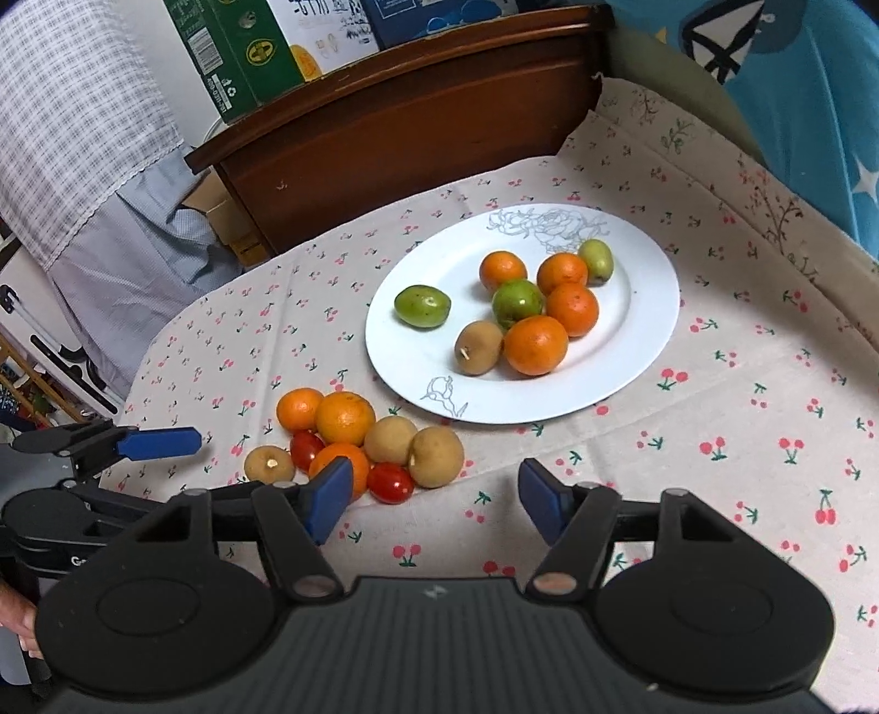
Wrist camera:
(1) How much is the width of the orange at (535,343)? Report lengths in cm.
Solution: 3.3
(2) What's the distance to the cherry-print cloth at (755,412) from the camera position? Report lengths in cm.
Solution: 15.5
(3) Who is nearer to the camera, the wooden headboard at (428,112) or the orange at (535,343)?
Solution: orange
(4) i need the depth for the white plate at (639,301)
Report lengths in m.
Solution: 0.217
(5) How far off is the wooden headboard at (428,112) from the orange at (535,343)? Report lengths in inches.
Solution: 12.1
